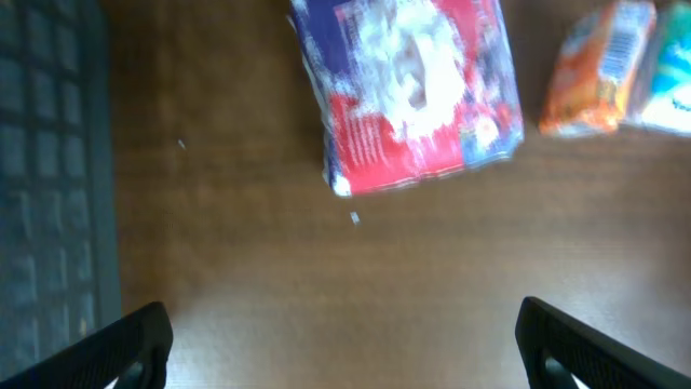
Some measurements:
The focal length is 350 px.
### Depth comparison between point column 403, row 339 and point column 487, row 125: which is farther?
point column 403, row 339

### What's the range from the camera to point column 543, row 192? Don't use digits.
twenty-seven centimetres

### Need the closer of point column 177, row 205 and point column 77, row 120 to the camera.
point column 77, row 120

### Tell me the distance between the camera and point column 629, row 184. Don't use digits.
twenty-six centimetres

### Depth estimate for point column 335, row 357, please. Don't use digits.
twenty-eight centimetres

